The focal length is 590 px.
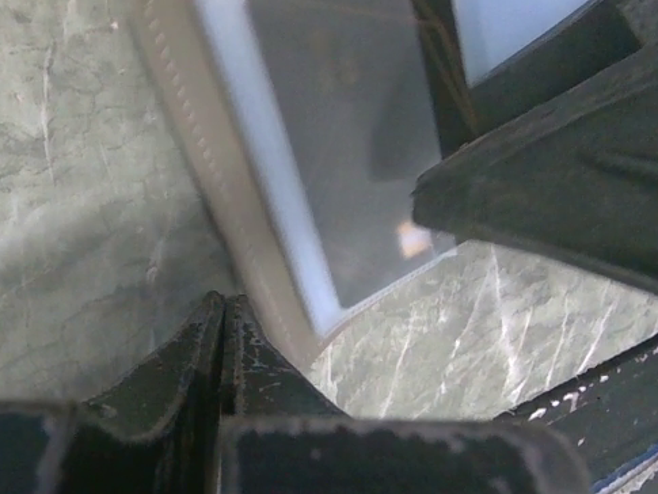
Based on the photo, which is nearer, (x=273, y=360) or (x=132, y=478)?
(x=132, y=478)

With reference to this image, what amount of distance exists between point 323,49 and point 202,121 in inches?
1.30

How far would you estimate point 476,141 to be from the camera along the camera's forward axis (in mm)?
130

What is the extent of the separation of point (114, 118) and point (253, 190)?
0.037 metres

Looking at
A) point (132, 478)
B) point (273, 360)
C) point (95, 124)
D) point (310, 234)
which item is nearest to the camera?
point (132, 478)

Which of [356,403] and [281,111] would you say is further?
[356,403]

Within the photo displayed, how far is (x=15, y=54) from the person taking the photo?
0.357 ft

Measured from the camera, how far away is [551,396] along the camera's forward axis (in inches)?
10.00

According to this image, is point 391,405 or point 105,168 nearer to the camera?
point 105,168

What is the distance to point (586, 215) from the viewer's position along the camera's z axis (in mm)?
123

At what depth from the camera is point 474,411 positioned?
22.7cm

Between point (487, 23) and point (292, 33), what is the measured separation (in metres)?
0.063

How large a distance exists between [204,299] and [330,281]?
0.111 ft

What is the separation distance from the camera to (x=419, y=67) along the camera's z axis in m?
0.154

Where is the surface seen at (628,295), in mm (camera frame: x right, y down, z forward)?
(126, 20, 268)

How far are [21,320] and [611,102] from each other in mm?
127

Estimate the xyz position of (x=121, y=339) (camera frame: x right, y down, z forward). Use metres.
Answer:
(-0.051, 0.023, 0.138)

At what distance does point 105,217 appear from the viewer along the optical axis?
0.419ft

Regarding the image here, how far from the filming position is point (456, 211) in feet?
0.427

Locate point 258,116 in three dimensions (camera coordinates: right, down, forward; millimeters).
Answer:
(-16, -30, 133)

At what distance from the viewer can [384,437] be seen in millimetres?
34

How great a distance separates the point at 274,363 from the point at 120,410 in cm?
2.9

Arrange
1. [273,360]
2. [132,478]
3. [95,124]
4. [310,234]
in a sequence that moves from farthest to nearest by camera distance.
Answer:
1. [310,234]
2. [95,124]
3. [273,360]
4. [132,478]
